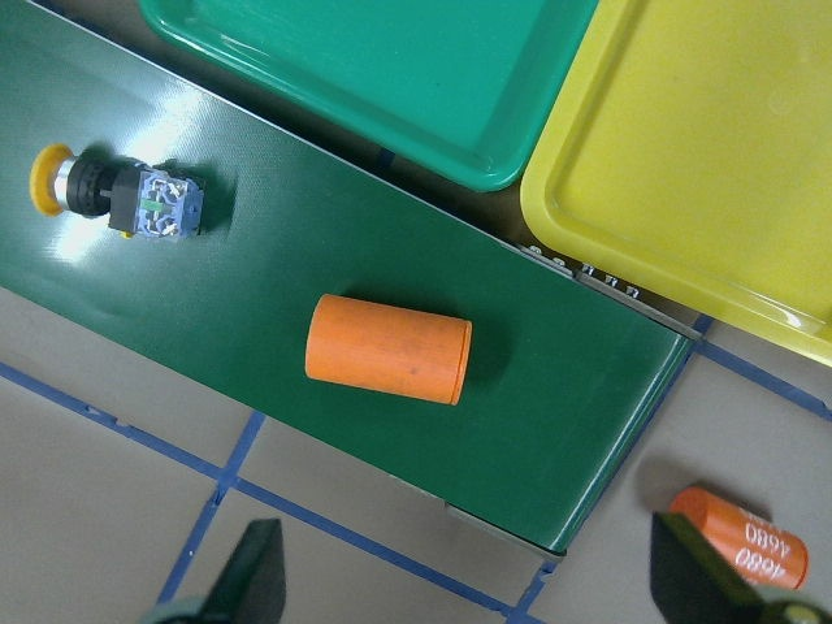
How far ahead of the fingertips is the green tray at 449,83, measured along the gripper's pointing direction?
approximately 23.5 cm
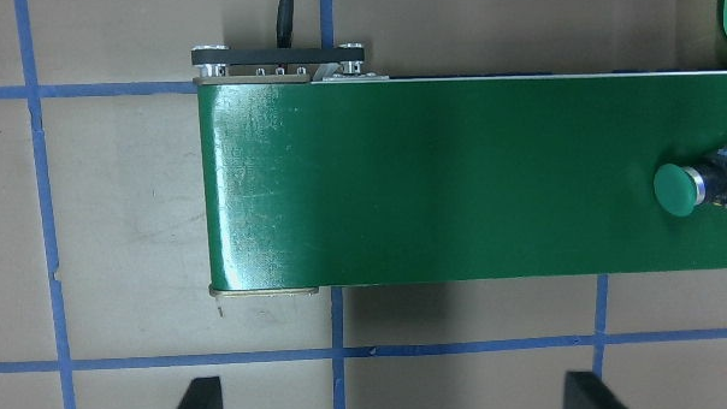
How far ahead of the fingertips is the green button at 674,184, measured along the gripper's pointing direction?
approximately 24.8 cm
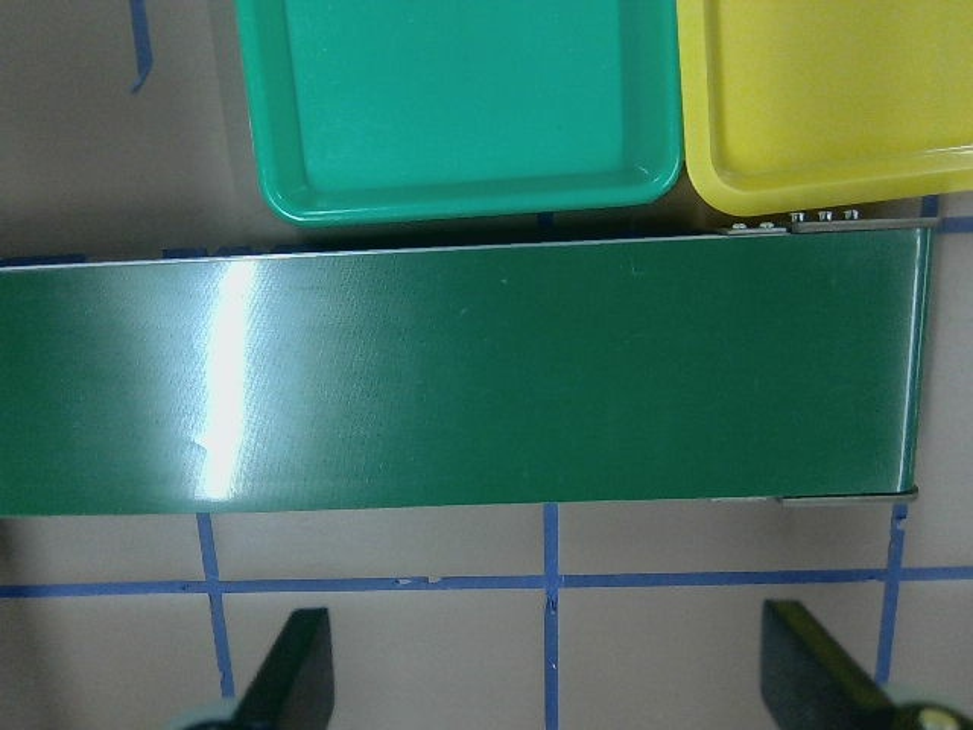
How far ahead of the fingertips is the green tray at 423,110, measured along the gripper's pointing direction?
approximately 29.3 cm
